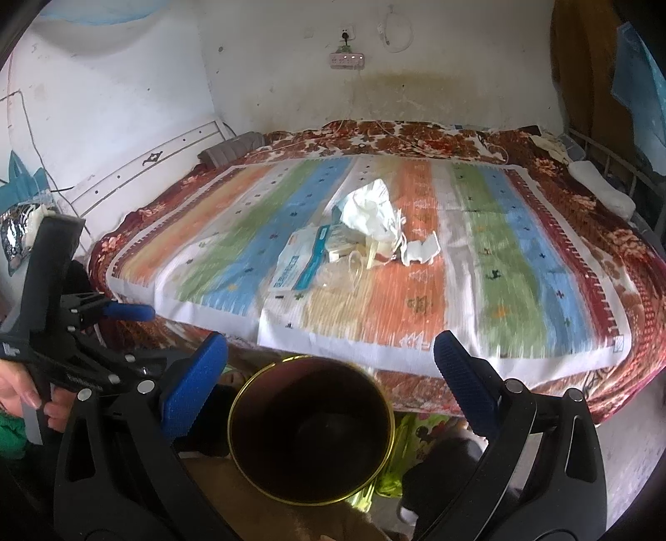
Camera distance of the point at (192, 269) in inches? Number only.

21.5

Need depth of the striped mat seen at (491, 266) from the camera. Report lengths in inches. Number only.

16.5

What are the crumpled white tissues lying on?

A bed with a striped cover

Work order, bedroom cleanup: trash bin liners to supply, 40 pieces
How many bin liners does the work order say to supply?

40 pieces

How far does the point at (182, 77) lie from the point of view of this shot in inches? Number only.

43.0

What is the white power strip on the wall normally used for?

Plugging in electrical devices

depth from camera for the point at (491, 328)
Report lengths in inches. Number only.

12.9

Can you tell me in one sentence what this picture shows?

A gripper's blue-padded jaws are near a round, dark bin with a shiny rim, in front of a bed with a striped cover that has crumpled tissues and plastic packaging on it.

